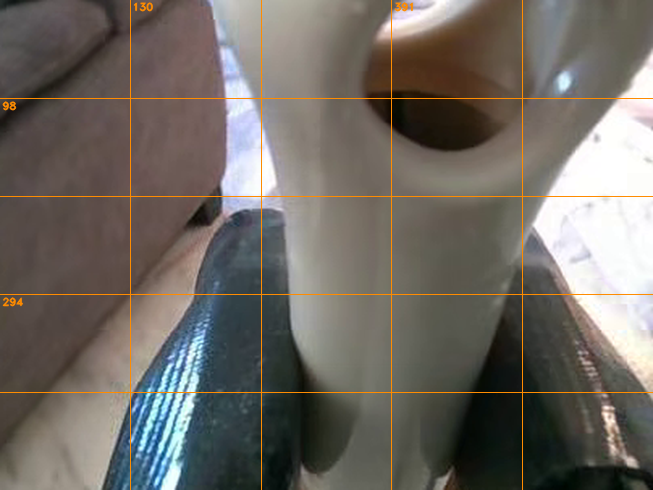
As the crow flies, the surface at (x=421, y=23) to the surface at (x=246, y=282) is 3.3 cm.
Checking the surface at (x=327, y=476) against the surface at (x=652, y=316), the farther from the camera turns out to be the surface at (x=652, y=316).
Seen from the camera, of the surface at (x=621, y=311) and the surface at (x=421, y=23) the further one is the surface at (x=621, y=311).
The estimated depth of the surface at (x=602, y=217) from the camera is 121.4 cm.
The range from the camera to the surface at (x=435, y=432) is 7.2 cm.
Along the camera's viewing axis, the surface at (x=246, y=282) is 7.3 cm out.
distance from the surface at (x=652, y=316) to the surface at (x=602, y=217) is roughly 24.4 cm
